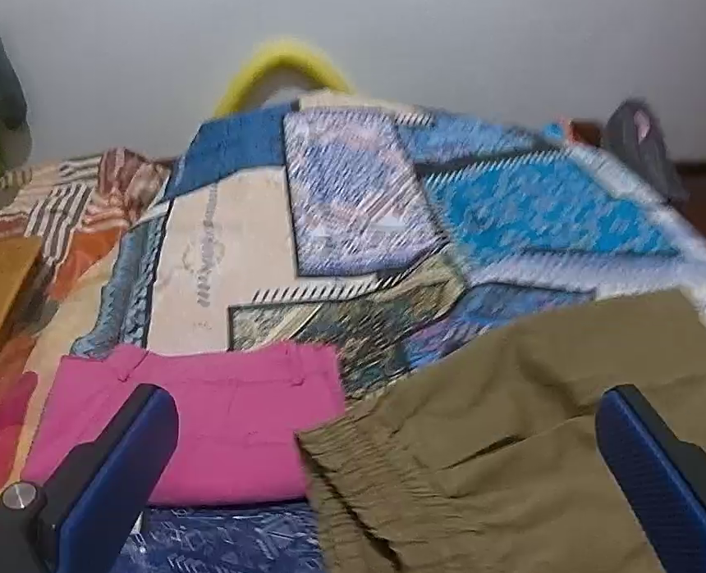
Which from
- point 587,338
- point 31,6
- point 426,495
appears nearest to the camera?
point 426,495

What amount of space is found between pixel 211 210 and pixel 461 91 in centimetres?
116.0

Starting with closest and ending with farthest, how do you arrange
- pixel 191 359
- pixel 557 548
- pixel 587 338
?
pixel 557 548 < pixel 587 338 < pixel 191 359

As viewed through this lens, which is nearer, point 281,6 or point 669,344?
point 669,344

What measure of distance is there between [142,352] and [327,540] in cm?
25.7

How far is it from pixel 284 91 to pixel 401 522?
139.4 centimetres

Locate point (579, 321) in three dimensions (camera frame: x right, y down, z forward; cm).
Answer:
(17.7, 3.0, 36.9)

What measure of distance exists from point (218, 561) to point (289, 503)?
68 mm

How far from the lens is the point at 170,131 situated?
146.1cm

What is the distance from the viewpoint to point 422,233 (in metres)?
0.582

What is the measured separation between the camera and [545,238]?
1.562 ft

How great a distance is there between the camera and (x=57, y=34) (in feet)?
3.957

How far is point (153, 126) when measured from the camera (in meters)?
1.440

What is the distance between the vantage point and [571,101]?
1.556 metres

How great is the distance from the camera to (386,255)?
22.17 inches

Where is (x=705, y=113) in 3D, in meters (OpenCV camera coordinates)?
(1.451, -0.694, 1.623)

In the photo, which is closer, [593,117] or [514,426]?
[514,426]

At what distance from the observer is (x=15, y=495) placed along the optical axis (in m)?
0.071

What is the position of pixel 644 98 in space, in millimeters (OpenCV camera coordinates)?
(1084, -690, 1565)

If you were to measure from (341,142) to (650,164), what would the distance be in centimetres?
122.7

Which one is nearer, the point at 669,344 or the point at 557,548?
the point at 557,548

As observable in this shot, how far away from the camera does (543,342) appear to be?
35.0cm

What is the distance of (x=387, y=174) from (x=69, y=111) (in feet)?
4.129
